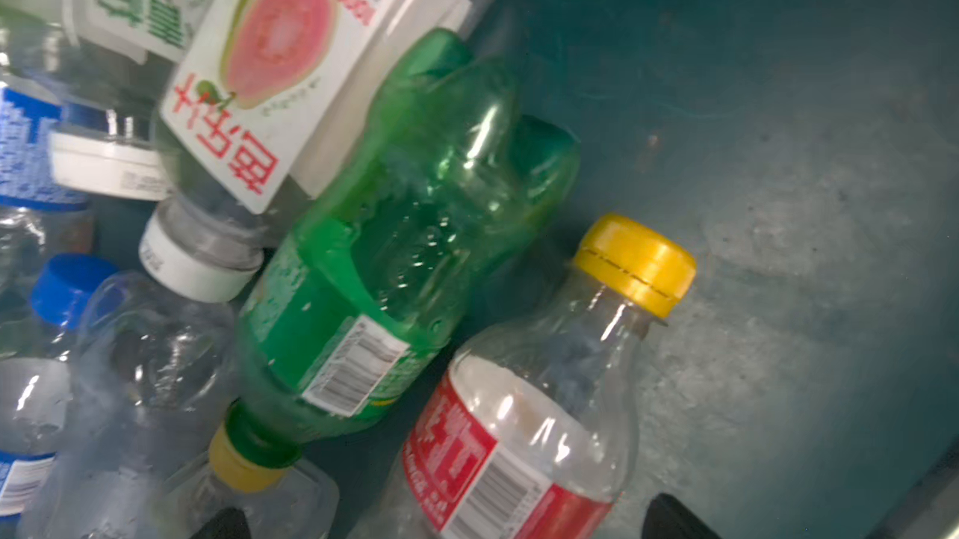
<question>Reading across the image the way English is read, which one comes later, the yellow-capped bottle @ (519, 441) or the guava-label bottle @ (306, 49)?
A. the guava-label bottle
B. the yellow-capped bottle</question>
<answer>B. the yellow-capped bottle</answer>
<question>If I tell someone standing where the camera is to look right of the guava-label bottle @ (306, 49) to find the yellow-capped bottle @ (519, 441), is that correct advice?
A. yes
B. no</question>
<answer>A. yes</answer>
